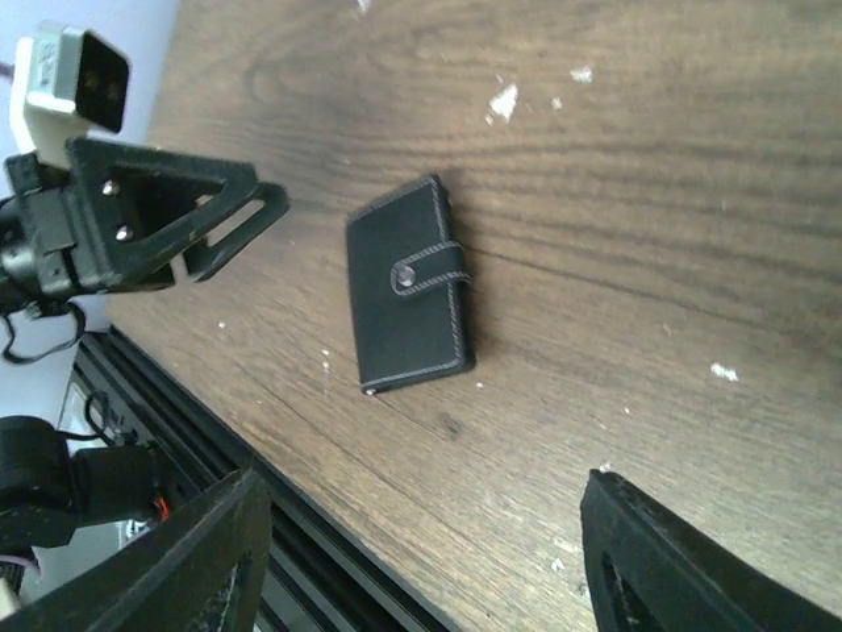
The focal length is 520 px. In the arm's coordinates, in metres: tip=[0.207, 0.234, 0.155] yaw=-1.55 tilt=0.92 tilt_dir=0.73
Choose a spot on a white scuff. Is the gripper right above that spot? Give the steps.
White scuff: at (501, 105)
Spot straight below the gripper: (659, 461)
Error right in the picture ≈ -0.060 m
Error up in the picture ≈ 0.177 m
Picture right, in the arm's axes = (cos(yaw), sin(yaw)) = (cos(-1.55), sin(-1.55)) = (0.021, -1.000)
Picture up, in the arm's axes = (-sin(yaw), cos(yaw)) = (1.000, 0.021)
Move = error right × picture right + error up × picture up = -0.060 × (0.021, -1.000) + 0.177 × (1.000, 0.021) = (0.176, 0.064) m
Goal = tip + move = (0.207, 0.234) + (0.176, 0.064) = (0.383, 0.298) m
Distance to move = √(0.176² + 0.064²) = 0.187 m
Lined up (within 0.02 m)? 0.187 ≥ 0.02, so no
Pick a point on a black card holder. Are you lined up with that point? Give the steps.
Black card holder: at (408, 275)
Spot straight below the gripper: (659, 461)
Error right in the picture ≈ -0.107 m
Error up in the picture ≈ 0.089 m
Picture right, in the arm's axes = (cos(yaw), sin(yaw)) = (cos(-1.55), sin(-1.55)) = (0.021, -1.000)
Picture up, in the arm's axes = (-sin(yaw), cos(yaw)) = (1.000, 0.021)
Move = error right × picture right + error up × picture up = -0.107 × (0.021, -1.000) + 0.089 × (1.000, 0.021) = (0.087, 0.109) m
Goal = tip + move = (0.207, 0.234) + (0.087, 0.109) = (0.294, 0.343) m
Distance to move = √(0.087² + 0.109²) = 0.139 m
Lined up (within 0.02 m)? 0.139 ≥ 0.02, so no
